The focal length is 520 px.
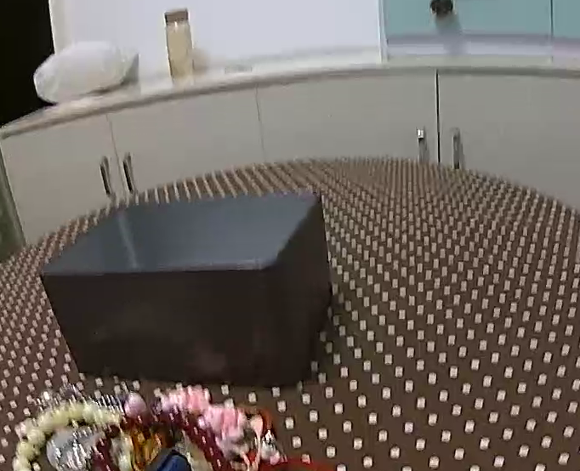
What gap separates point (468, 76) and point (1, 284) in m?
0.891

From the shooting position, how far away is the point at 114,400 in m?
0.258

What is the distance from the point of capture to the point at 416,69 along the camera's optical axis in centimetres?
99.5

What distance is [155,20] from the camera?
1543mm

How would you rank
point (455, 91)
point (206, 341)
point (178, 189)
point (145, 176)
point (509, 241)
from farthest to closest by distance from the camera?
1. point (145, 176)
2. point (455, 91)
3. point (178, 189)
4. point (509, 241)
5. point (206, 341)

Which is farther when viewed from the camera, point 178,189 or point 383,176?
point 178,189

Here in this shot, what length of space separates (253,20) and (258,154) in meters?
0.569

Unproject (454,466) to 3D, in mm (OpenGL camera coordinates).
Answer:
(63, -91, -186)

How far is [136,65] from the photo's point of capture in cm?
161.7

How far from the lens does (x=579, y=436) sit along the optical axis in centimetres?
18.3

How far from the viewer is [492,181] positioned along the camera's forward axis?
0.476 m

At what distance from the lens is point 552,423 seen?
0.638 feet

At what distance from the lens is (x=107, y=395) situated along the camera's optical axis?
0.866ft

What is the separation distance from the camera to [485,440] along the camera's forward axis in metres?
0.196

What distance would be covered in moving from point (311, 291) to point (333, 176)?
0.288 metres

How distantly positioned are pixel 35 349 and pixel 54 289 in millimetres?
87

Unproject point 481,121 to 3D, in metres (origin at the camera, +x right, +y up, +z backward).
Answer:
(0.377, 0.241, -1.001)

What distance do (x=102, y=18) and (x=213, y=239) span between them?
1629mm

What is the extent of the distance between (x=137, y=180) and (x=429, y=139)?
68.0cm

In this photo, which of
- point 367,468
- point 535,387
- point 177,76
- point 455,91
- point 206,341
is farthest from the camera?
point 177,76

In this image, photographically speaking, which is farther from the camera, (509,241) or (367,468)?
(509,241)

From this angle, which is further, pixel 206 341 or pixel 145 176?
pixel 145 176

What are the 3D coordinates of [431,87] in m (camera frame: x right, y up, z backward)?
(0.271, 0.302, -1.001)
